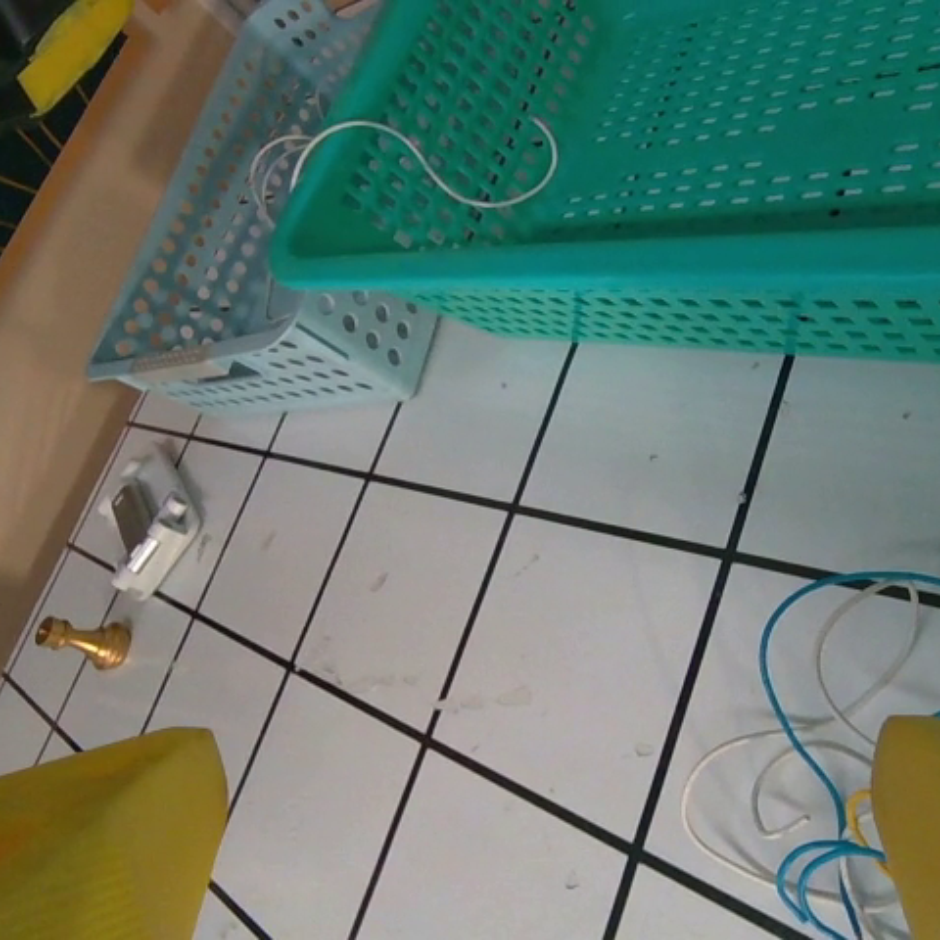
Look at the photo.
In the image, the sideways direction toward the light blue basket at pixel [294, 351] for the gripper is left.
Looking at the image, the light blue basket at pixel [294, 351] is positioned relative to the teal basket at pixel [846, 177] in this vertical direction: down.
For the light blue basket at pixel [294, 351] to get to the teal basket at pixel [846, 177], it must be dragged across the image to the right.
